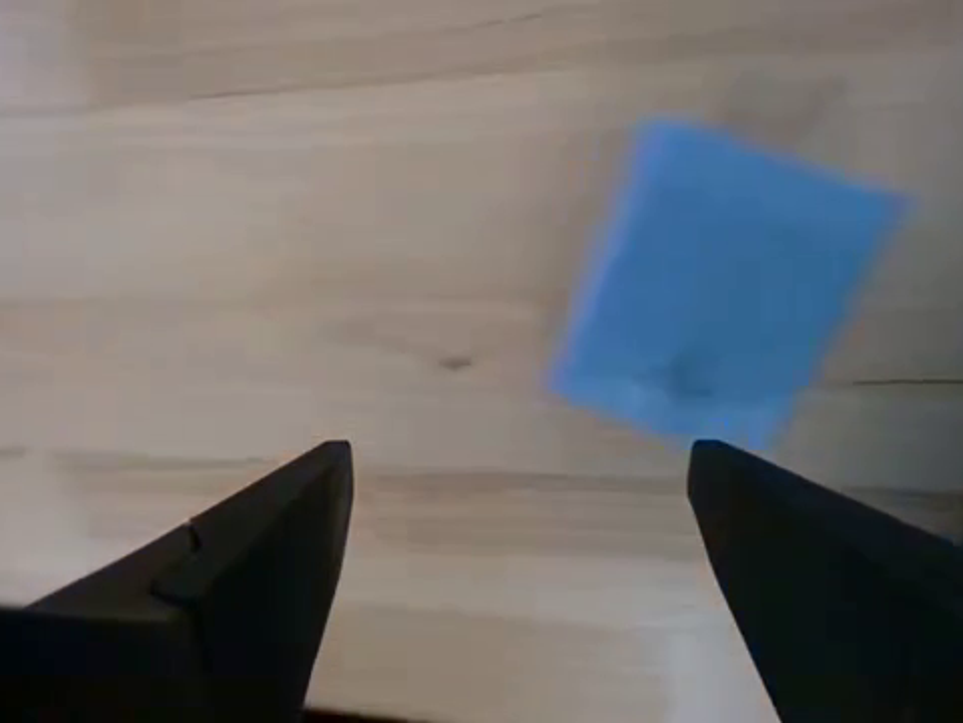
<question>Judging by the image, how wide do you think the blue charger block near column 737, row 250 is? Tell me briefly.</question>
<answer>I'd say 43 millimeters.</answer>
